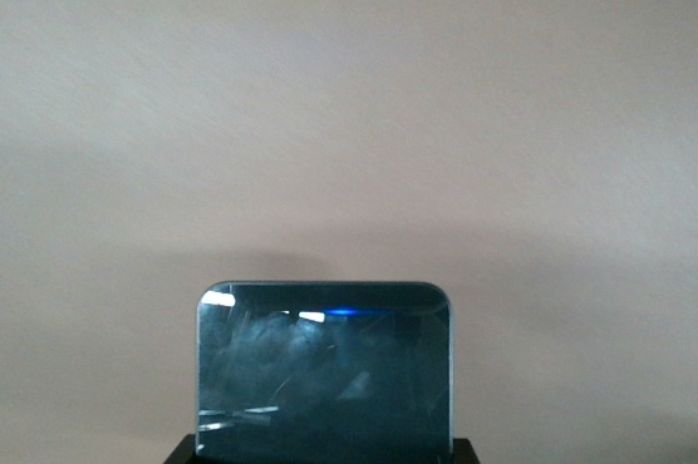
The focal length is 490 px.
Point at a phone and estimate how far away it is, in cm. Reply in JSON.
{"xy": [325, 428], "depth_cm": 13.8}
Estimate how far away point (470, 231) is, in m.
0.211
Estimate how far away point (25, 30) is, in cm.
19.3
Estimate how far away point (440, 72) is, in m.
0.200
